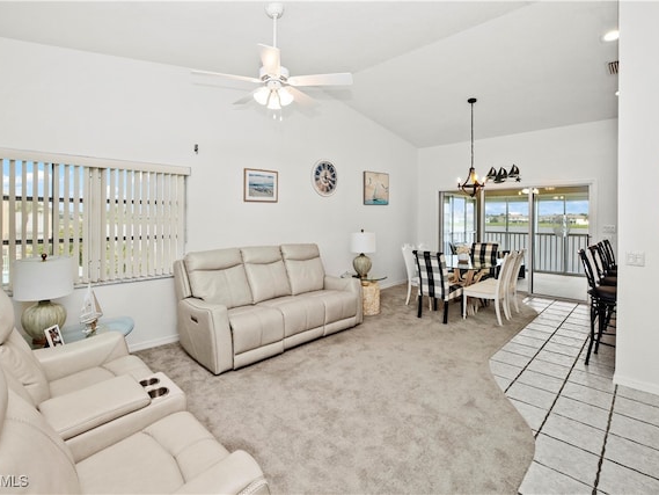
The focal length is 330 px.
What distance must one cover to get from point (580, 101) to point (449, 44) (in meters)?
2.33

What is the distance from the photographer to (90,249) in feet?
10.5

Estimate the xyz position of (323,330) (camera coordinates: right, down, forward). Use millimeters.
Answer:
(-76, 966, 3861)

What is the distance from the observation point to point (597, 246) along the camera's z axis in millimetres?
4288

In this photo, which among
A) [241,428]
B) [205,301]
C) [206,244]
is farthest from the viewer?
[206,244]

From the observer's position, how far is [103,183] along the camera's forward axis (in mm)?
3239

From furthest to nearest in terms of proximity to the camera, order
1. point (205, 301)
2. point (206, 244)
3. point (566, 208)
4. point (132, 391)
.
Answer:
1. point (566, 208)
2. point (206, 244)
3. point (205, 301)
4. point (132, 391)

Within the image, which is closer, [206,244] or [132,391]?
[132,391]

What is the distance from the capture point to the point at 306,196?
506 centimetres

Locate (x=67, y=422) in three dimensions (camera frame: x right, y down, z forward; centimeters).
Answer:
(-111, 74, 137)

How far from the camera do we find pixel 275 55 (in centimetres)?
230

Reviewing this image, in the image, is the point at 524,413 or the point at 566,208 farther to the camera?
the point at 566,208

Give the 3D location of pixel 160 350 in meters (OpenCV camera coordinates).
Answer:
(-1.82, 1.11, 3.52)

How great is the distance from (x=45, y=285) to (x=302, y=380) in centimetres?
210

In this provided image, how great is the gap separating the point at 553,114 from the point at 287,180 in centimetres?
417

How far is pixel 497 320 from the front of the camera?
14.8ft

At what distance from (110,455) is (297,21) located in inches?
136

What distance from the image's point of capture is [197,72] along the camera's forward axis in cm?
245

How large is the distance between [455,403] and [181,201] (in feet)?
11.1

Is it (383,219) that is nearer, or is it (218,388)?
(218,388)

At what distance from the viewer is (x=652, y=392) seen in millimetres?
2754

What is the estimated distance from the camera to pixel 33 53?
2834 mm

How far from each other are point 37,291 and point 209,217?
6.25ft
